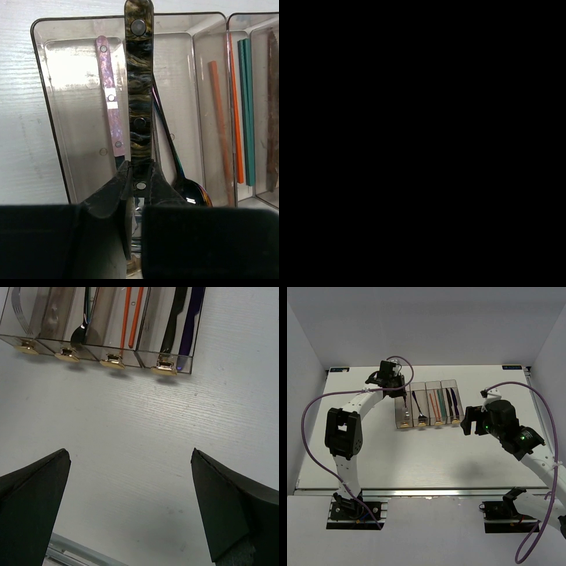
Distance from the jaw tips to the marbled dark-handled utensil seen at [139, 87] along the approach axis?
0.5 centimetres
